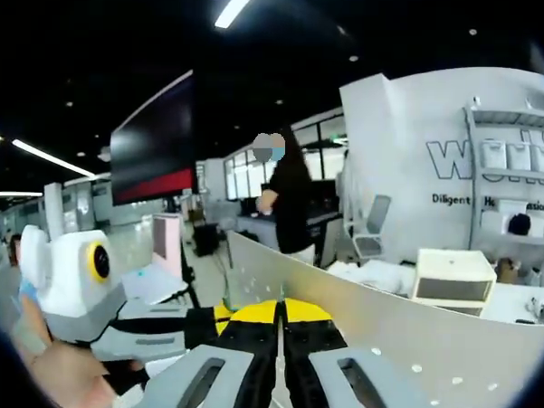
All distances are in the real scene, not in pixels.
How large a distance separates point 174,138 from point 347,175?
88.35 inches

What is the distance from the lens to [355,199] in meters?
2.317

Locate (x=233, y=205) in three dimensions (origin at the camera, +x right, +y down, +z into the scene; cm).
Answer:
(-101.9, 4.5, 496.4)

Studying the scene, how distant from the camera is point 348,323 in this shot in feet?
0.269

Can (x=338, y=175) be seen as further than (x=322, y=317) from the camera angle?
Yes

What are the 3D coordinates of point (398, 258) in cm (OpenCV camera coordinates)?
(168.7, 71.7, 208.5)

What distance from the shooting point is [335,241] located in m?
2.307

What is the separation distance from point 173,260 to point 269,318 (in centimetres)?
64.5

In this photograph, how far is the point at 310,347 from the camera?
5.6 cm

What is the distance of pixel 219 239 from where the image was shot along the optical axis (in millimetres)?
3955

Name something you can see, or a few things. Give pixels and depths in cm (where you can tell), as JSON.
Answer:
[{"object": "mounting plate", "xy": [404, 335], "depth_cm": 5.4}, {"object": "white box", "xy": [453, 278]}]

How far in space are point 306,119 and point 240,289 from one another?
13.526 ft

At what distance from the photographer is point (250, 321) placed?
0.076 metres

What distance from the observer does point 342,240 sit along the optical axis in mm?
2156

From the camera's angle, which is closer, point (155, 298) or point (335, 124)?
point (155, 298)

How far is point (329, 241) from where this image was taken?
237.0cm

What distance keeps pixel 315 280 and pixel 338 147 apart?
367.5cm

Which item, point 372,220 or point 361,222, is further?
point 361,222
